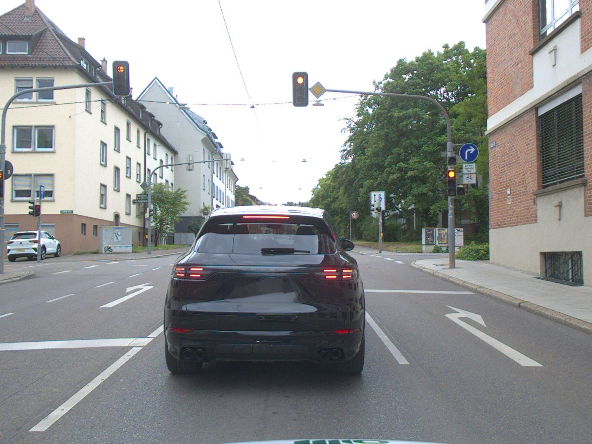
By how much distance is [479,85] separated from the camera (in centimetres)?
2492

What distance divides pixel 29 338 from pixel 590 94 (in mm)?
12074

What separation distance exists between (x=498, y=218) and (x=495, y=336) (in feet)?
38.3

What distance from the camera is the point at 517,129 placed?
17448 mm

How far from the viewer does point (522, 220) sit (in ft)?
56.2

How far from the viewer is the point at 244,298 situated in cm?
532

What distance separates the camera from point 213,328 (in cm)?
534

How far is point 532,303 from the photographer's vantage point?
11.0 metres

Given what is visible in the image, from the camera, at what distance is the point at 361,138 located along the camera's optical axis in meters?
52.9

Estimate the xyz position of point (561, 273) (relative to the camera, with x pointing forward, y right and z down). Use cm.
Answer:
(1494, 671, 125)

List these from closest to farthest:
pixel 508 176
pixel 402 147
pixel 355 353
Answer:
pixel 355 353, pixel 508 176, pixel 402 147

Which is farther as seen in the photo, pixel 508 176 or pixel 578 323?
pixel 508 176

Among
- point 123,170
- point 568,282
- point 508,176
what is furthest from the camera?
point 123,170

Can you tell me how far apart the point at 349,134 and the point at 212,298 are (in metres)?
50.2

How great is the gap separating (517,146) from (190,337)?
47.8 ft

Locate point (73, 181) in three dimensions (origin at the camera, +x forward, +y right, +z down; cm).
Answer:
(3725, -1376, -240)

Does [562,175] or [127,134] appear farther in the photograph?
[127,134]

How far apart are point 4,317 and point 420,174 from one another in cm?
3305

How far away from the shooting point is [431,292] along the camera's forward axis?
13.6 m

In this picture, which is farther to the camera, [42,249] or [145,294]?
[42,249]

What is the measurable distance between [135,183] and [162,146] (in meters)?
11.6

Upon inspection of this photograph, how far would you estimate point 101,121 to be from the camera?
139 ft

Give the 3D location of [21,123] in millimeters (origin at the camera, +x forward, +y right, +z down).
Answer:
(37382, -16983, -5796)
